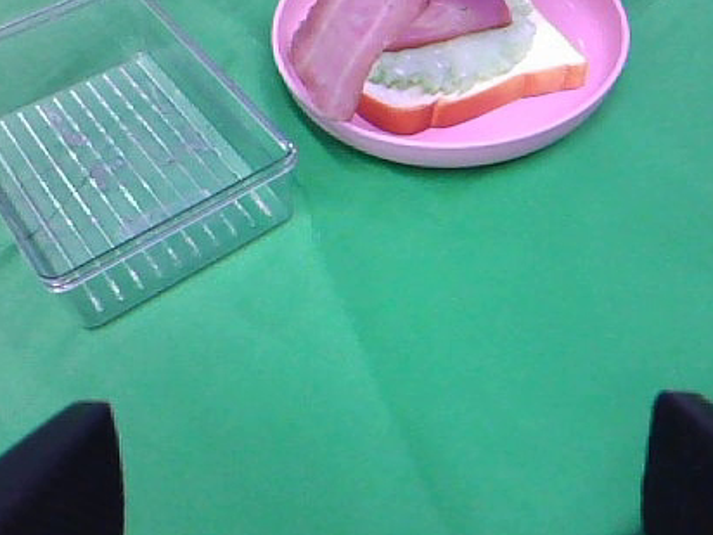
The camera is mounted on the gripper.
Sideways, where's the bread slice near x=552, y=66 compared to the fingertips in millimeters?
Looks like 107 mm to the right.

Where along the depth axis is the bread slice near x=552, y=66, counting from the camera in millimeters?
Its depth is about 496 mm.

